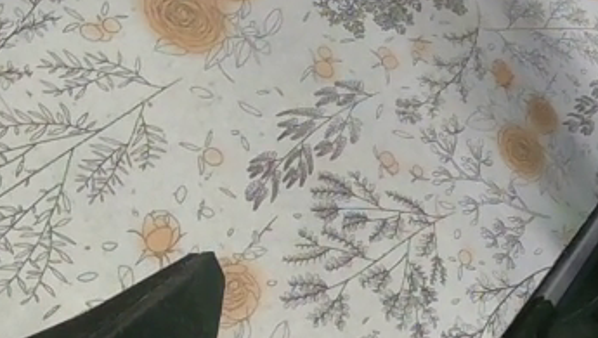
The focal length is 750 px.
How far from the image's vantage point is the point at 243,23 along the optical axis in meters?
0.40

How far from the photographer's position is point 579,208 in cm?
46.8

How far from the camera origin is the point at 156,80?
36.7cm

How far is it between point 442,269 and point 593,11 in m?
0.30

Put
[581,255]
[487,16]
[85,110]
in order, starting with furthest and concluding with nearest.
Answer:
[487,16], [581,255], [85,110]

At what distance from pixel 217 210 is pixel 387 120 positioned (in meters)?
0.12

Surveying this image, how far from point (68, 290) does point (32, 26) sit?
0.387ft

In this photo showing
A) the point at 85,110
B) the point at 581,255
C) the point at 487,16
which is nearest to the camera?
the point at 85,110

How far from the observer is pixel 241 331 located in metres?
0.33

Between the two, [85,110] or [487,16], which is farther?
[487,16]

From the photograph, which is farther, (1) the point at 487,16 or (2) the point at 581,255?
(1) the point at 487,16

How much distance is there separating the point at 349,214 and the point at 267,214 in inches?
1.78

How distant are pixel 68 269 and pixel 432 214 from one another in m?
0.19

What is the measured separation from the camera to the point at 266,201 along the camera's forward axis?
14.41 inches

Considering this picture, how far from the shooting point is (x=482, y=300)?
401 millimetres

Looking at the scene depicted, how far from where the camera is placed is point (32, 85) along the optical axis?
1.112 ft

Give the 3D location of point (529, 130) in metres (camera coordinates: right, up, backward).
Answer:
(0.153, 0.025, -0.476)

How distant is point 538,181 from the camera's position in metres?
0.46

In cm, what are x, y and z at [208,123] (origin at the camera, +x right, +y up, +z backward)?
(-4.0, 2.1, -36.9)

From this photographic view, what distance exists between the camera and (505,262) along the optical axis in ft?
1.38

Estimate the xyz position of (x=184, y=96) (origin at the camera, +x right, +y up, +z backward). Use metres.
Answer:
(-0.052, 0.034, -0.370)

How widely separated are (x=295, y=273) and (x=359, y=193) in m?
0.06
